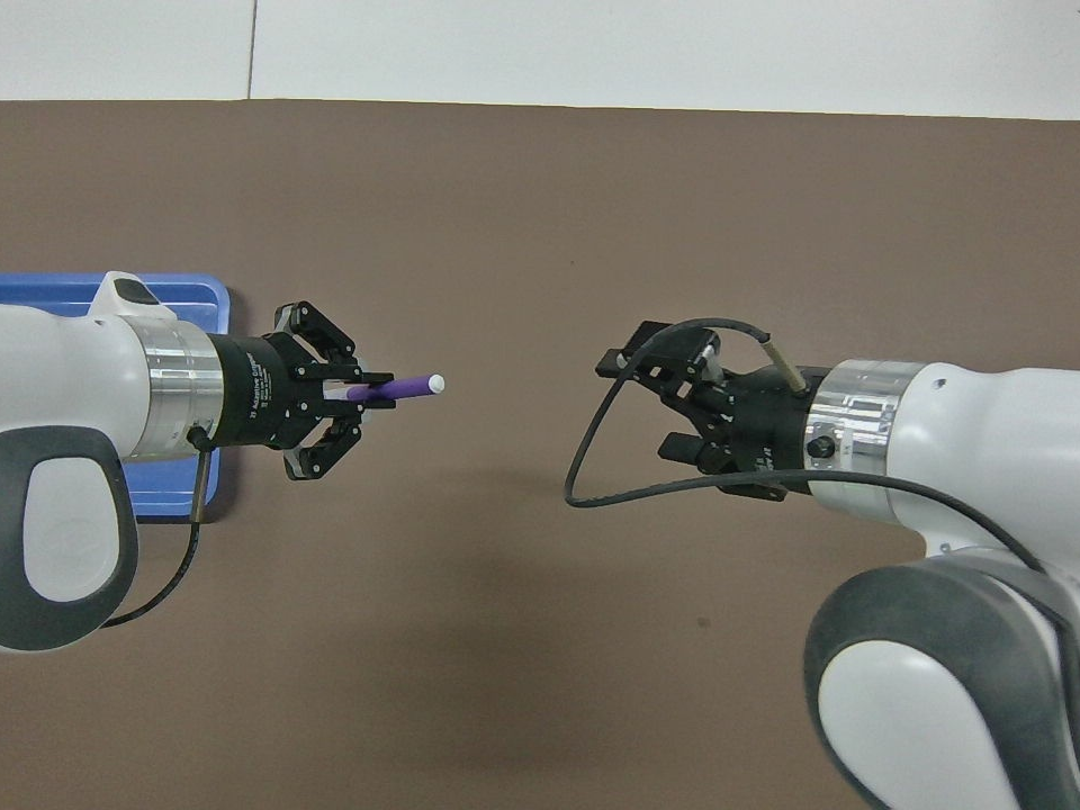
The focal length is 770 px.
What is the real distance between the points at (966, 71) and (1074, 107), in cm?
13.6
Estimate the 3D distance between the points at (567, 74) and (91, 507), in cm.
75.3
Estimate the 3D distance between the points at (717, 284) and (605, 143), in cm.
21.8
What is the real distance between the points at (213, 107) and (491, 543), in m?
0.62
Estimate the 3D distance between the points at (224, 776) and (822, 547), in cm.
69.1
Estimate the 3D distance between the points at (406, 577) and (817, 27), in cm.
82.9
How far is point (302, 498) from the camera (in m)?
0.86
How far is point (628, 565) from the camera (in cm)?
85.9
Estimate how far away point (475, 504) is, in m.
0.86
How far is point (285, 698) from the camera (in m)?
0.83
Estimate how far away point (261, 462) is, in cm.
86.3
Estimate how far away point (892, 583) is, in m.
0.32
